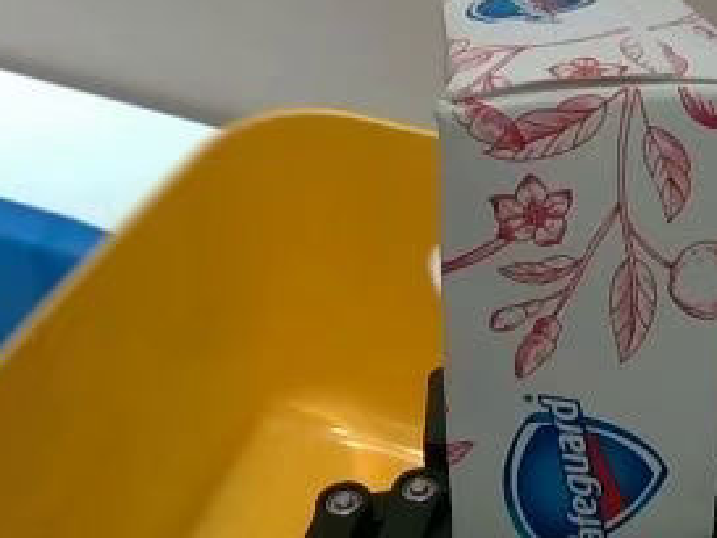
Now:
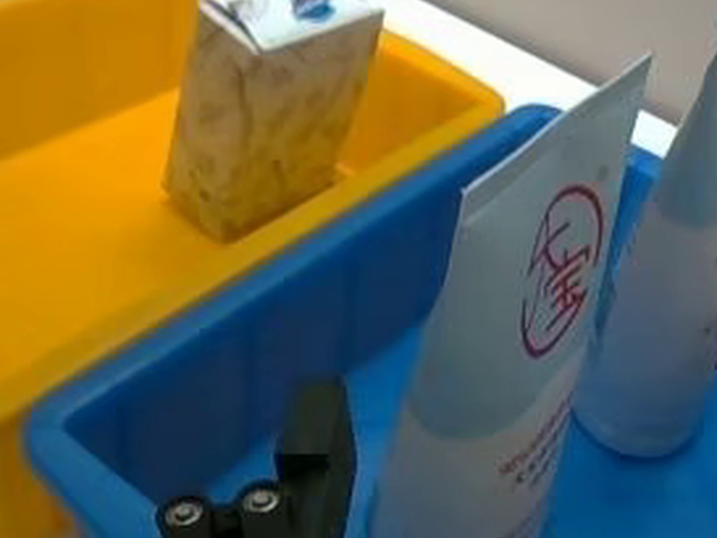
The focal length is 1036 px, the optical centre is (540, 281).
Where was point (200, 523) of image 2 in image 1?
on the gripper
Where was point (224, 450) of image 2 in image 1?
out of view
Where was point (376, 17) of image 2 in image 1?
out of view
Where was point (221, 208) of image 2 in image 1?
out of view
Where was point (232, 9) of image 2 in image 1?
out of view
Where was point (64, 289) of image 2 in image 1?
out of view
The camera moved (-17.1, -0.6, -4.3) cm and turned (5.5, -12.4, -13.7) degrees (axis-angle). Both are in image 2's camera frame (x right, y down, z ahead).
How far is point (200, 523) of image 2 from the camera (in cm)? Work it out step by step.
In image 1: it moves with the camera, so can't triangulate
Depth ≈ 14.8 cm
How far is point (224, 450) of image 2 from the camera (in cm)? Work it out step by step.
In image 1: out of view, so can't triangulate
Depth ≈ 30.1 cm
